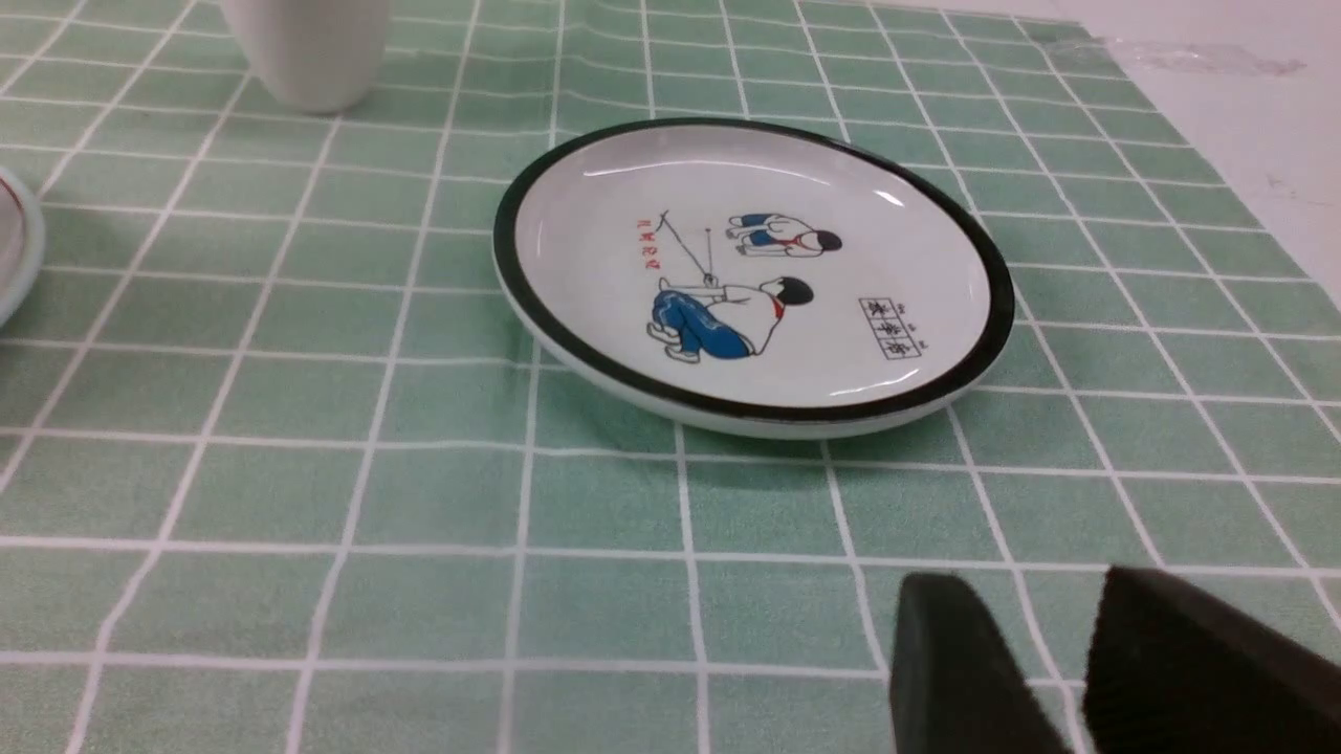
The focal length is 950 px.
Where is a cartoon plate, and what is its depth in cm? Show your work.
Pixel: (747, 273)
Endpoints: (494, 242), (1013, 316)
Span in the image = √((1013 - 494)² + (316 - 242)²) = 524 px
True span ≈ 18.8 cm
Depth = focal length × true span / span in the image = 950 × 18.8 / 524 = 34.1 cm
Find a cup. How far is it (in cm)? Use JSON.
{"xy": [309, 40], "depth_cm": 39.7}
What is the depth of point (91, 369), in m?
0.304
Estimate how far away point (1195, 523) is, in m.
0.311
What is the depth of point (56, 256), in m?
0.341
